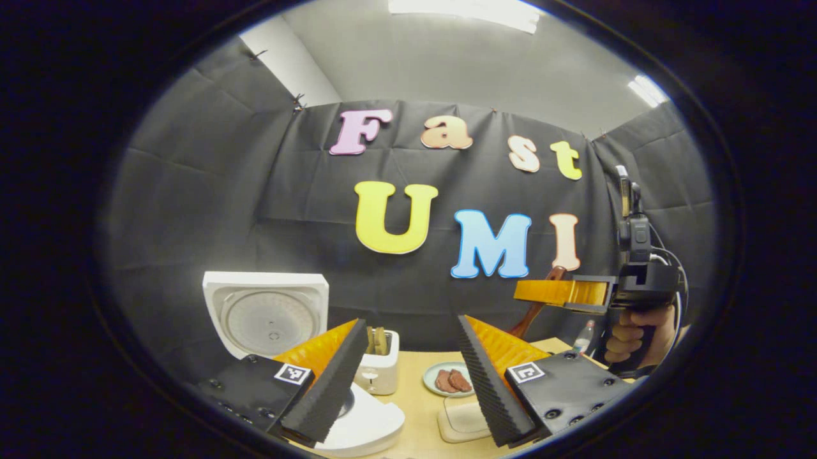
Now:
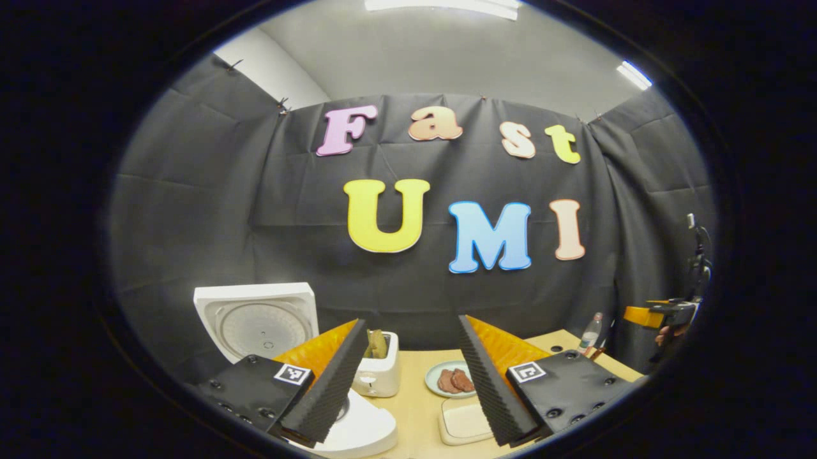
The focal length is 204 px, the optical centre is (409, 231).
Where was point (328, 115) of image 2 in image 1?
[343, 115]
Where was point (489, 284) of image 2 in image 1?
[488, 290]
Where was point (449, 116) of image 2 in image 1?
[461, 127]
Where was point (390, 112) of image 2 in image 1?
[404, 118]
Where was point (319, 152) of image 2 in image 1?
[332, 150]
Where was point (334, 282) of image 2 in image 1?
[338, 279]
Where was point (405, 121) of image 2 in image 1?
[418, 128]
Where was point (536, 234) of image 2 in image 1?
[535, 245]
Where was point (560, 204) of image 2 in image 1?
[559, 218]
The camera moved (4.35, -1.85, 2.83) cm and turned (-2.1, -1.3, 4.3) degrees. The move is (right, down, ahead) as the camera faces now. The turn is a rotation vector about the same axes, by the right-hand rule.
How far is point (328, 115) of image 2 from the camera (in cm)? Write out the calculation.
Match in image 1: (343, 115)
Lens distortion: too large to triangulate
Depth by eye ≈ 88.0 cm
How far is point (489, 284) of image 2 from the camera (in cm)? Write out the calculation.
Match in image 1: (488, 290)
Lens distortion: too large to triangulate
Depth by eye ≈ 76.8 cm
